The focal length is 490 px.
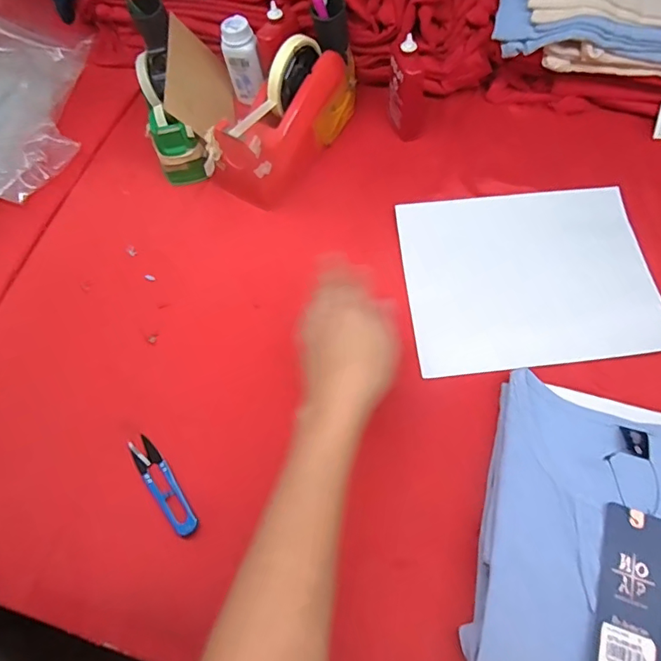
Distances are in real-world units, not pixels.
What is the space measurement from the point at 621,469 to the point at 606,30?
1.437 feet

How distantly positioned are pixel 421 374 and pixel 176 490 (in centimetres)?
25.1

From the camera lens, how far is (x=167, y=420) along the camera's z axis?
0.47m

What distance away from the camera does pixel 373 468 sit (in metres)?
0.43

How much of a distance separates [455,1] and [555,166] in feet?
0.72

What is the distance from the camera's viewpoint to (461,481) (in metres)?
0.43

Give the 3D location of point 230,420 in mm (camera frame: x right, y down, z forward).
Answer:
(-97, 88, 478)

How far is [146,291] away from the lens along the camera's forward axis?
0.53 metres

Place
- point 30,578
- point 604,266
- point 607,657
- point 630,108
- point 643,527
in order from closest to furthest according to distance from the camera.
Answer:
point 607,657 < point 643,527 < point 30,578 < point 604,266 < point 630,108

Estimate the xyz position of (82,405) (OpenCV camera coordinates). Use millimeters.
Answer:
(-246, 74, 490)

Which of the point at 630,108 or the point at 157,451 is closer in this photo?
the point at 157,451

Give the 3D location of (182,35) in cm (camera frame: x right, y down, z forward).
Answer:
(-17.6, -35.1, 57.6)

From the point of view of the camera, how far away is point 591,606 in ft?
1.15

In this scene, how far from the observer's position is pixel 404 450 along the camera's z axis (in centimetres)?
44.0

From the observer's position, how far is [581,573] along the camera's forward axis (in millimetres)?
362

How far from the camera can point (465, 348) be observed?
0.49 meters

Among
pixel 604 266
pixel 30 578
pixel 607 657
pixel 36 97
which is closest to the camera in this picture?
pixel 607 657

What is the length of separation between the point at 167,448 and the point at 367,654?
0.24 m

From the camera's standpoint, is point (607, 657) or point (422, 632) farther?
point (422, 632)

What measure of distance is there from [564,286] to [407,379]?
19.9cm

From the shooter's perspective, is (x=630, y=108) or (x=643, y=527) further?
(x=630, y=108)

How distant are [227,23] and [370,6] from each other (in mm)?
165

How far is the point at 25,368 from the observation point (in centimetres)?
51.7
